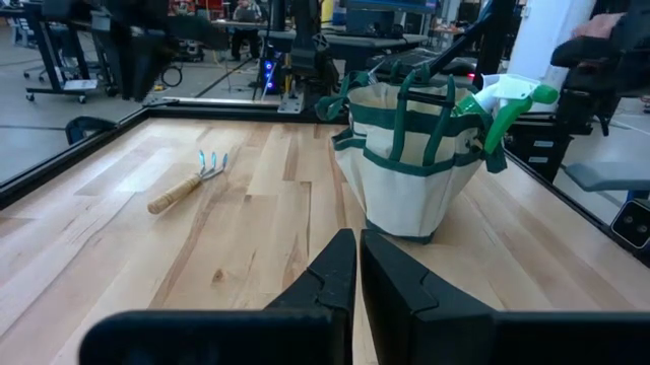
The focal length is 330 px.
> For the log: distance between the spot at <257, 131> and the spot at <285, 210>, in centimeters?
Straight line: 25 cm.
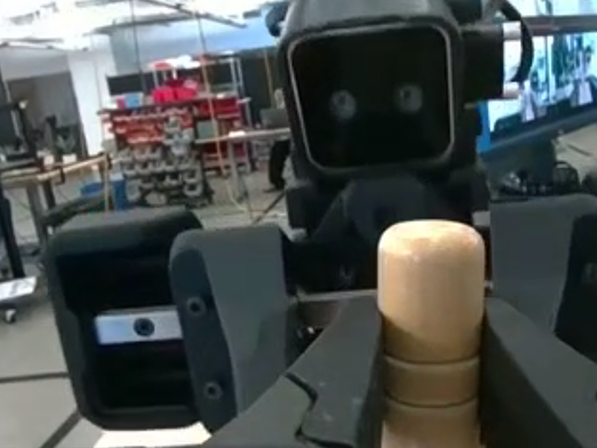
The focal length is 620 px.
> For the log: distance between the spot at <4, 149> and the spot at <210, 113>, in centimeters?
Straight line: 188 cm.
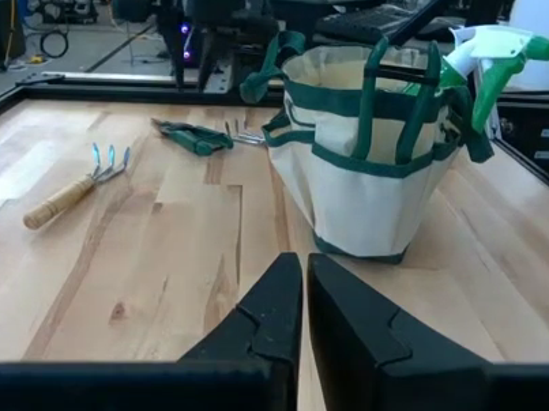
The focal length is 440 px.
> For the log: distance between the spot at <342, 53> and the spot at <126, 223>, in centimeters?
Straight line: 20 cm.
